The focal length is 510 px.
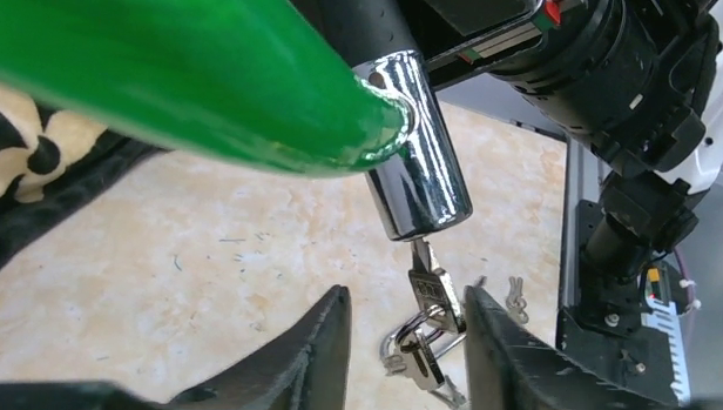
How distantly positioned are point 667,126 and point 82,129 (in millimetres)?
469

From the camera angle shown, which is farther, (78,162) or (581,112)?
(78,162)

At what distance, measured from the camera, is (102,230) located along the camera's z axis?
0.492 meters

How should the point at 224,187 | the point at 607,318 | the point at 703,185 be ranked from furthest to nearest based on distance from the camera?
the point at 224,187 > the point at 607,318 > the point at 703,185

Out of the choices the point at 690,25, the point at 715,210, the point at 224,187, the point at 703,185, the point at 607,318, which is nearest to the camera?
the point at 690,25

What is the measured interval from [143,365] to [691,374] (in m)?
0.501

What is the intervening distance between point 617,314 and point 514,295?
109 mm

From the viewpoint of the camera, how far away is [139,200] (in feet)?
1.720

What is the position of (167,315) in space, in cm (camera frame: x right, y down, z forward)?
(-16.3, 9.4, 43.8)

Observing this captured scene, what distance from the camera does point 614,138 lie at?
0.245 metres

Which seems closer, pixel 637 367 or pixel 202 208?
pixel 637 367

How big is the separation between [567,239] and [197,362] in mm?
419

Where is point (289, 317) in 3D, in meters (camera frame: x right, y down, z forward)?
(-0.063, 0.100, 0.452)

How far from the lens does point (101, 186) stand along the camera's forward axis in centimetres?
52.0

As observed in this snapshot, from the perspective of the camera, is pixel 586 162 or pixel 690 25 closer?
pixel 690 25

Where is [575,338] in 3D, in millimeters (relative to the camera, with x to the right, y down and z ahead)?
(211, 132, 476)

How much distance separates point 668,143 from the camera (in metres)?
0.244

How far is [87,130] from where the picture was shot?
48.6cm

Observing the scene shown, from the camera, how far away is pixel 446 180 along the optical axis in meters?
0.109

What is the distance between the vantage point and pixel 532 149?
701 millimetres

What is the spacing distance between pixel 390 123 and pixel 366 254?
440mm

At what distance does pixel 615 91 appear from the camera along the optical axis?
213 millimetres

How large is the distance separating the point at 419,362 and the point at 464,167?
52.9cm
